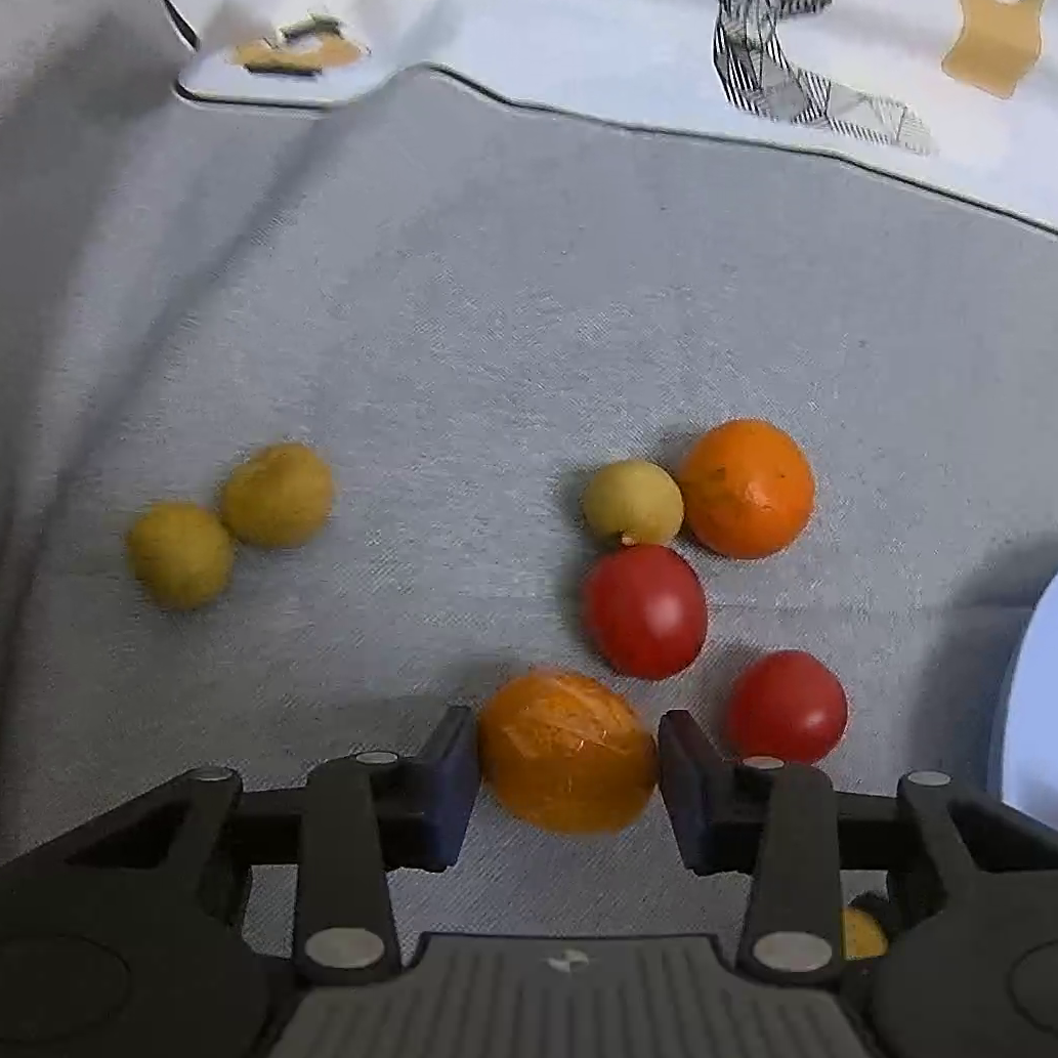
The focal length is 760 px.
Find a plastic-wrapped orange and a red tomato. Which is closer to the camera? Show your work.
Plastic-wrapped orange: pixel (568, 756), depth: about 14.2 cm
Red tomato: pixel (642, 594), depth: about 18.6 cm
Compare the depths: 14.2 < 18.6
Closer: plastic-wrapped orange
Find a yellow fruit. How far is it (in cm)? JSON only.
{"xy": [278, 498], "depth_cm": 17.8}
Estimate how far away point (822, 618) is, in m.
0.221
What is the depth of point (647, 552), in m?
0.193
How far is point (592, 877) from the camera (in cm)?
17.8
